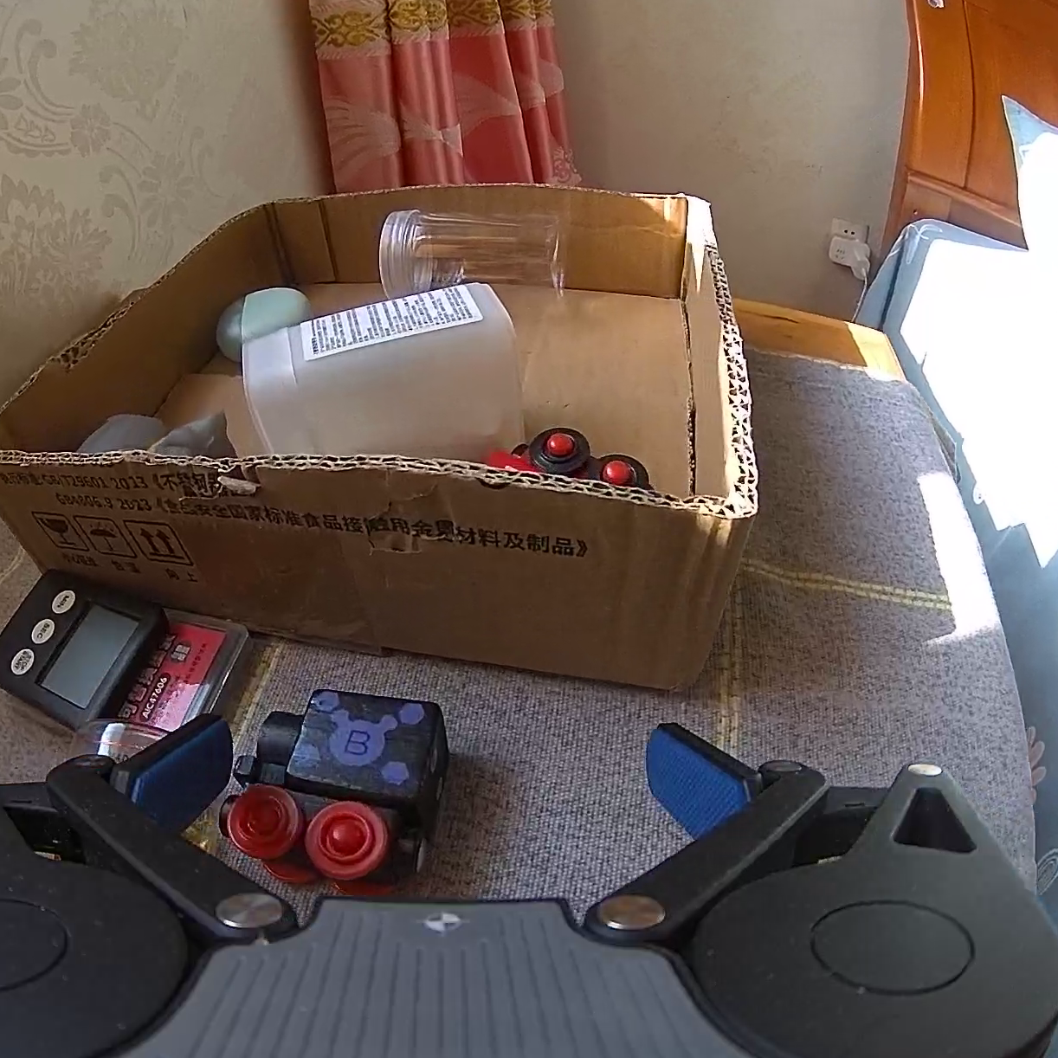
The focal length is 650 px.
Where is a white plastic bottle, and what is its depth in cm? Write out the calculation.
Location: (422, 373)
Edge pixels: (251, 414), (518, 363)
Size in the image = √((518 - 251)² + (414 - 363)²) = 272 px
Real size ≈ 8.3 cm
Distance = focal length · real size / size in the image = 650 · 8.3 / 272 = 19.8 cm
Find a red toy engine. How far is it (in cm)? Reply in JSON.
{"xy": [340, 796], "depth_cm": 15.3}
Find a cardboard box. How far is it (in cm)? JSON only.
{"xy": [465, 561], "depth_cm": 15.7}
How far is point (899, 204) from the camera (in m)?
0.807
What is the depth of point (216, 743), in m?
0.119
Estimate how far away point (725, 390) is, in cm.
16.0
